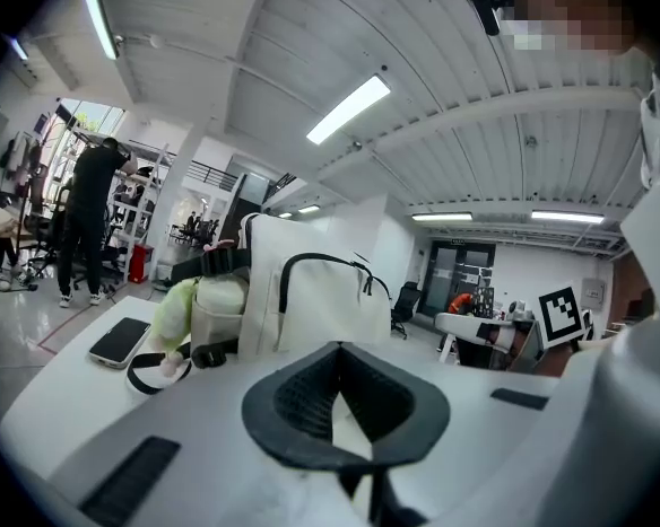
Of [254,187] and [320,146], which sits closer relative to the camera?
[320,146]

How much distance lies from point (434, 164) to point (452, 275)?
3453 mm

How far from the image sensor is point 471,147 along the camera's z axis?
1.466 metres

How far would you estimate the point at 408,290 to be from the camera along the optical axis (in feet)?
11.111

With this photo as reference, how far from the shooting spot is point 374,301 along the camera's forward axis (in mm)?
295

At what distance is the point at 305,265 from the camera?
22.6cm

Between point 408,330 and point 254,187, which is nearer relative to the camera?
point 408,330

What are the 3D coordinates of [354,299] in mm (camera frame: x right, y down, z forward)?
(38, 57, 264)

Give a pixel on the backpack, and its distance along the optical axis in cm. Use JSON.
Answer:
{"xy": [312, 305], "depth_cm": 20.6}

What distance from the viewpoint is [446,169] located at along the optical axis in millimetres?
2064

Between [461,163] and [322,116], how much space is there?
2.008 meters

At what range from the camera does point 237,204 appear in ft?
19.673

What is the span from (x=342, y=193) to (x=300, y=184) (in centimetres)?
106.0

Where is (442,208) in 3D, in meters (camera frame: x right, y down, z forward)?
(2.287, -1.136, 3.002)

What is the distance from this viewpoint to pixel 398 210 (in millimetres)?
3594

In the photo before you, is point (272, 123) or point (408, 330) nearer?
point (272, 123)

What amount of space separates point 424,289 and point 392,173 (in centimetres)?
372.1

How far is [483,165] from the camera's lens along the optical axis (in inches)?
64.33
